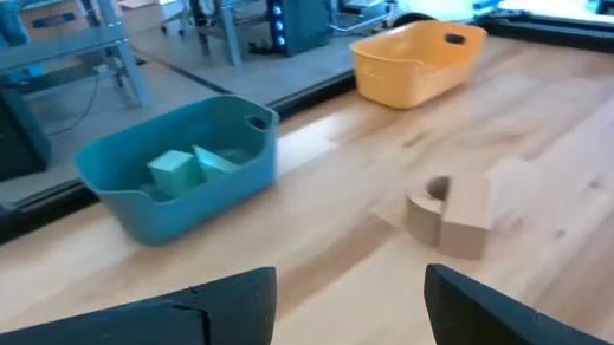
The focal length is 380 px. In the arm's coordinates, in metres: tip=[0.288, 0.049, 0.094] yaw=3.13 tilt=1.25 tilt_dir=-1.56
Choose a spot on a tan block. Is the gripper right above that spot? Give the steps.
Tan block: at (466, 223)
Spot straight below the gripper: below the picture
Offset right in the picture ≈ 0.084 m
Offset up in the picture ≈ 0.117 m
Picture right, in the arm's axes = (cos(yaw), sin(yaw)) = (cos(3.13), sin(3.13)) = (-1.000, 0.012)
Picture up, in the arm's axes = (-sin(yaw), cos(yaw)) = (-0.012, -1.000)
Move = offset right × picture right + offset up × picture up = 0.084 × (-1.000, 0.012) + 0.117 × (-0.012, -1.000) = (-0.085, -0.116) m
Goal = tip + move = (0.288, 0.049) + (-0.085, -0.116) = (0.203, -0.067) m
Length of the move = √((-0.085)² + (-0.116)²) = 0.144 m
Lined up (within 0.02 m)? 0.144 ≥ 0.02, so no
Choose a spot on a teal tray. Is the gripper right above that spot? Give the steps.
Teal tray: at (224, 124)
Spot straight below the gripper: below the picture
Offset right in the picture ≈ -0.105 m
Offset up in the picture ≈ 0.282 m
Picture right, in the arm's axes = (cos(yaw), sin(yaw)) = (cos(3.13), sin(3.13)) = (-1.000, 0.012)
Picture up, in the arm's axes = (-sin(yaw), cos(yaw)) = (-0.012, -1.000)
Move = offset right × picture right + offset up × picture up = -0.105 × (-1.000, 0.012) + 0.282 × (-0.012, -1.000) = (0.102, -0.283) m
Goal = tip + move = (0.288, 0.049) + (0.102, -0.283) = (0.390, -0.234) m
Length of the move = √(0.102² + (-0.283)²) = 0.301 m
Lined up (within 0.02 m)? 0.301 ≥ 0.02, so no
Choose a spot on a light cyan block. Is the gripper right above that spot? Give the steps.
Light cyan block: at (174, 167)
Spot straight below the gripper: below the picture
Offset right in the picture ≈ -0.136 m
Offset up in the picture ≈ 0.212 m
Picture right, in the arm's axes = (cos(yaw), sin(yaw)) = (cos(3.13), sin(3.13)) = (-1.000, 0.012)
Picture up, in the arm's axes = (-sin(yaw), cos(yaw)) = (-0.012, -1.000)
Move = offset right × picture right + offset up × picture up = -0.136 × (-1.000, 0.012) + 0.212 × (-0.012, -1.000) = (0.133, -0.214) m
Goal = tip + move = (0.288, 0.049) + (0.133, -0.214) = (0.421, -0.165) m
Length of the move = √(0.133² + (-0.214)²) = 0.252 m
Lined up (within 0.02 m)? 0.252 ≥ 0.02, so no
